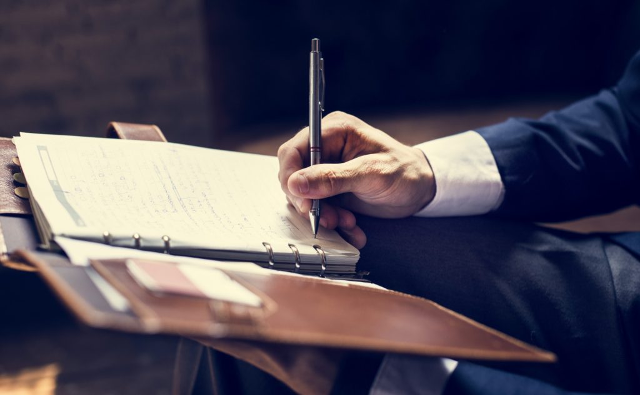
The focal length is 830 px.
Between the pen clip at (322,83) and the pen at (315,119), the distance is 4.5 centimetres.
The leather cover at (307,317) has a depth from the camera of 41.1 centimetres.
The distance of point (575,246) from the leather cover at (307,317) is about 27.7 centimetres.
